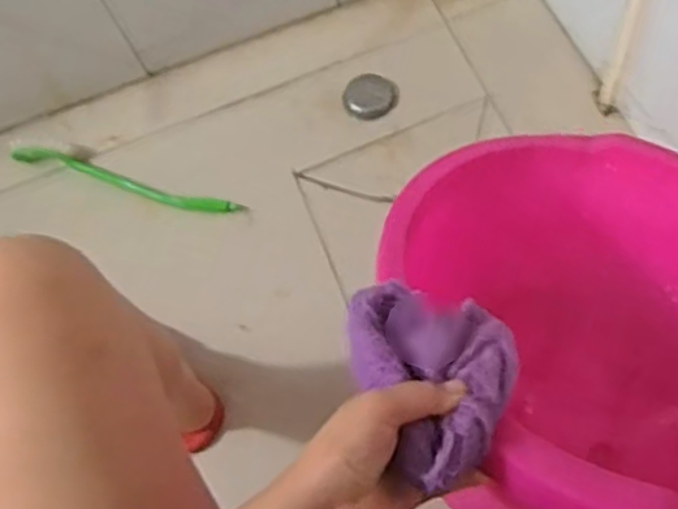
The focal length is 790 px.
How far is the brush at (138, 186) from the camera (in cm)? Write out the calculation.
Edges: (13, 148), (238, 213)
Physical span parallel to the image plane ≈ 32.3 cm
Apparent span = √((238 - 13)² + (213 - 148)²) = 234 px
Distance from the camera = focal length · physical span / apparent span = 790 · 32.3 / 234 = 109.0 cm
